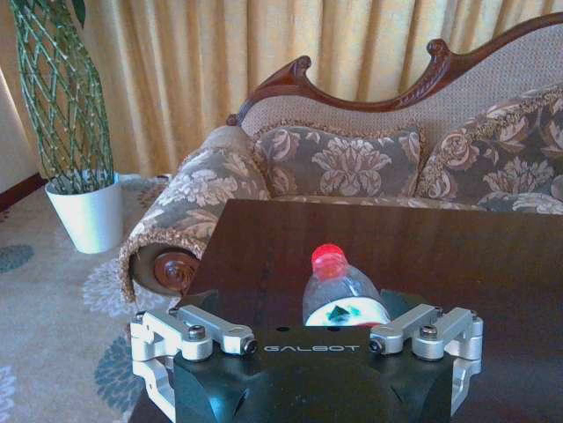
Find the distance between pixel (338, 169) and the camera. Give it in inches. It's roughly 54.6 inches from the lens.
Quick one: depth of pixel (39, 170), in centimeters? Roughly 235.4 centimeters from the viewpoint.
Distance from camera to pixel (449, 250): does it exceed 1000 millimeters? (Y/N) N
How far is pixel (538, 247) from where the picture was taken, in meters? Its depth is about 0.415 meters.
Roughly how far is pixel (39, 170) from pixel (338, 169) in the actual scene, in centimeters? Roughly 212.4 centimeters.
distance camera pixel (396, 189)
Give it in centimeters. 141.3 centimeters.
